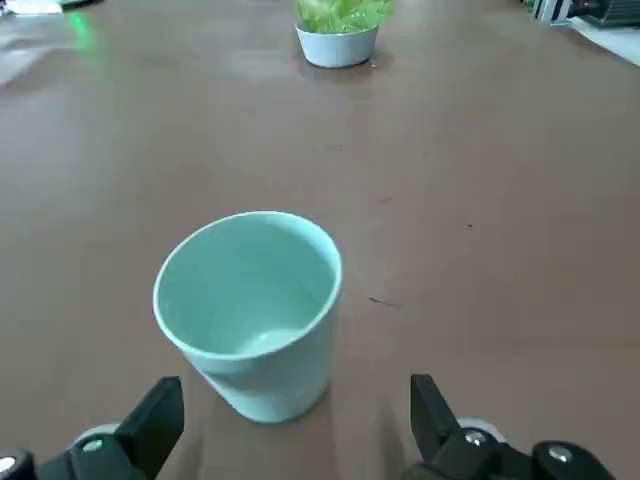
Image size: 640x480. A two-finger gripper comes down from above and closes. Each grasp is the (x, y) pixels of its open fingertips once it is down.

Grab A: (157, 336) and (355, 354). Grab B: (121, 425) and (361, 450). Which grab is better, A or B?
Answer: A

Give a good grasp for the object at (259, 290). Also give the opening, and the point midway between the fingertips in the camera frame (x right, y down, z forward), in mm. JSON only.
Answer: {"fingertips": [[157, 347], [352, 285]], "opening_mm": 90, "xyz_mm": [-28, 33, 173]}

